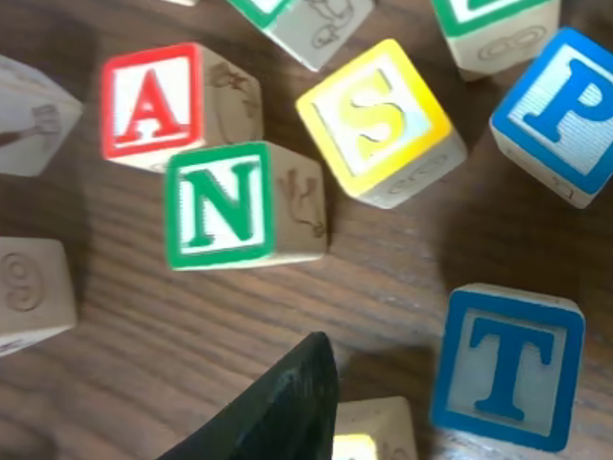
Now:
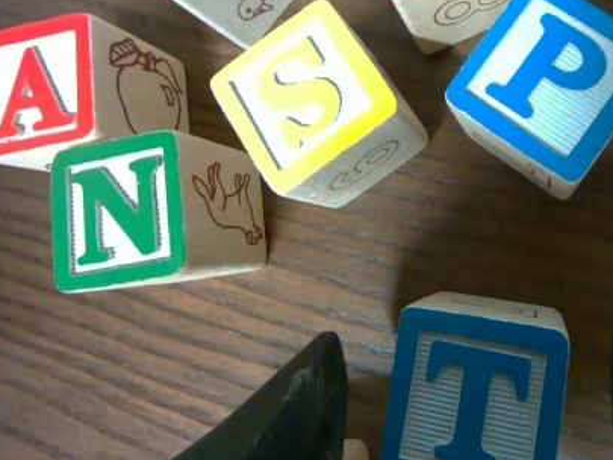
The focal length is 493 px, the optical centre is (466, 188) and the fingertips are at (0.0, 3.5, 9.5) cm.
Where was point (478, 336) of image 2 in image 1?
[511, 314]
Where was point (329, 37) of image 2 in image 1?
[395, 69]
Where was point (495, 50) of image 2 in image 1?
[531, 87]
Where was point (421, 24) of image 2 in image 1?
[467, 60]
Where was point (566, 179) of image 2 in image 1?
[586, 192]
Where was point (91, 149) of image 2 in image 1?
[199, 154]
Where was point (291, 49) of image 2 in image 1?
[364, 78]
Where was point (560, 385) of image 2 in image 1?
[577, 354]
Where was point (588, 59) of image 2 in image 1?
[606, 97]
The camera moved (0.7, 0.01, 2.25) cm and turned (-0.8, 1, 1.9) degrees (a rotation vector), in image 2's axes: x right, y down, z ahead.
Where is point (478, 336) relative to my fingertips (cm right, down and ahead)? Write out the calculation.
Same point in image 1: (511, 314)
Lens distortion: small
Corrected for the turn = (511, 314) rotated by (0.8, -1, -1.9) degrees = (506, 305)
Disparity in y = 305 - 336 = -31 px
Pixels from centre = 305 - 188 = 117 px
Depth = (focal length × move down - pixels from centre × move ahead) / disparity = (493 × 0.01 - 117 × 2.25) / (-31) = (4.93 - 263.25) / (-31) = -258.32 / (-31) = 8.3 cm
Right of the camera = (x - centre x) × depth / focal length = (478 - 466) × 8.3 / 493 = 0.2 cm
Down from the camera = (y - centre y) × depth / focal length = (336 - 188) × 8.3 / 493 = 2.5 cm
From the fingertips = (right, down, depth) - fingertips = (0.2, 2.5, 8.3) - (0.0, 3.5, 9.5) = (0.2, -1.0, -1.2) cm
Is that point where the fingertips would close? maybe
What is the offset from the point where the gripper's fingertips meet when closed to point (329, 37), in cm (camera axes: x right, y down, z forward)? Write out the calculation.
Same point in image 1: (395, 69)
Lens distortion: small
Corrected for the turn = (395, 69) rotated by (0.8, -1, -1.9) degrees = (382, 64)
Disparity in x = 382 - 329 = 53 px
Pixels from centre = 382 - 466 = -84 px
Depth = (focal length × move right - pixels from centre × move ahead) / disparity = (493 × 0.7 - (-84) × 2.25) / 53 = (345.1 - (-189)) / 53 = 534.1 / 53 = 10.1 cm
Right of the camera = (x - centre x) × depth / focal length = (329 - 466) × 10.1 / 493 = -2.8 cm
Down from the camera = (y - centre y) × depth / focal length = (37 - 188) × 10.1 / 493 = -3.1 cm
From the fingertips = (right, down, depth) - fingertips = (-2.8, -3.1, 10.1) - (0.0, 3.5, 9.5) = (-2.8, -6.6, 0.6) cm
Is that point where the fingertips would close? no
